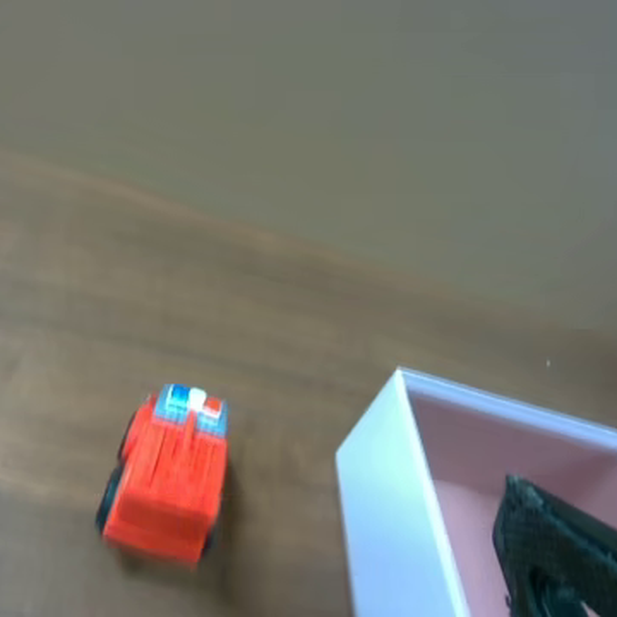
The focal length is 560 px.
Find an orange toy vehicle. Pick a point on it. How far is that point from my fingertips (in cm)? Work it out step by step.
Where the fingertips would meet: pixel (226, 507), depth ≈ 9.5 cm
Orange toy vehicle: pixel (160, 503), depth ≈ 26.4 cm
Ahead = object depth - fingertip depth = 26.4 - 9.5 = 16.9 cm
Right of the fingertips ≈ -3.3 cm
Down from the fingertips ≈ 5.8 cm
Straight-line distance = √(ahead² + right² + down²) = √(16.9² + (-3.3)² + 5.8²) = 18.2 cm
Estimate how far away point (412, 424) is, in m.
0.32
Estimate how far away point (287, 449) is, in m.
0.39
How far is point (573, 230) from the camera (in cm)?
62.3
